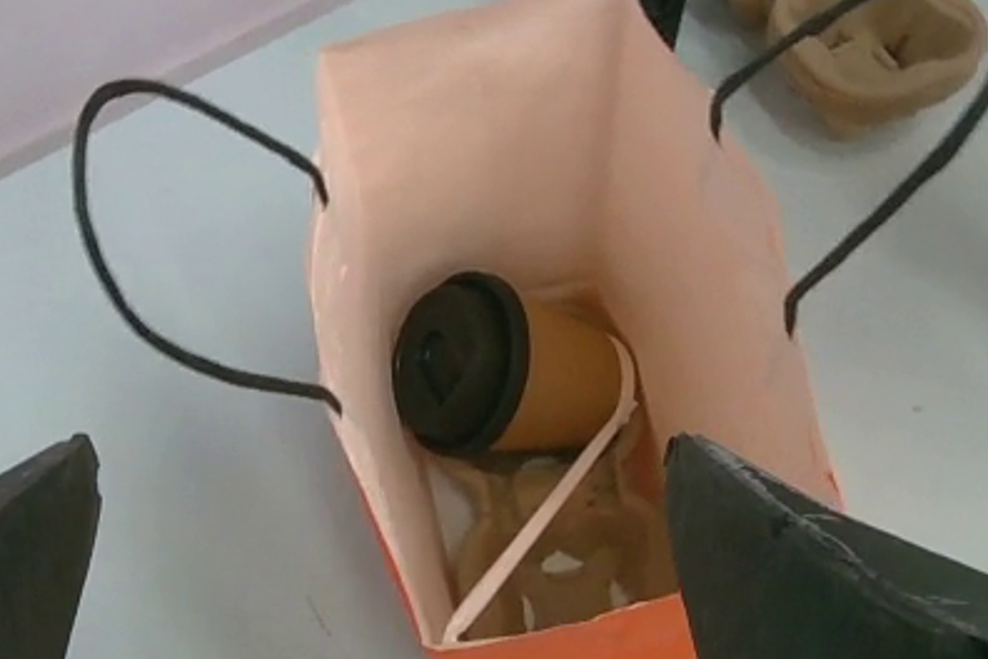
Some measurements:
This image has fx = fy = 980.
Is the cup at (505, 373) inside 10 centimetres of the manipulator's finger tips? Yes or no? no
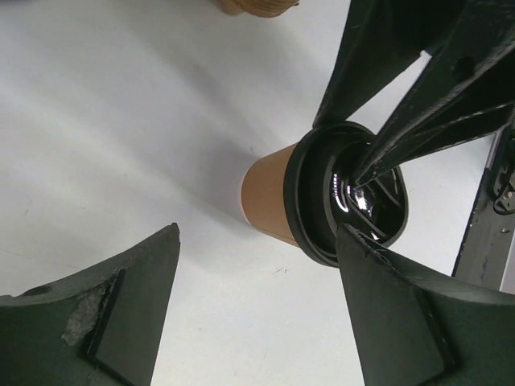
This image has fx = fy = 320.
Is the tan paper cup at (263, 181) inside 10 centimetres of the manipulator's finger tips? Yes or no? yes
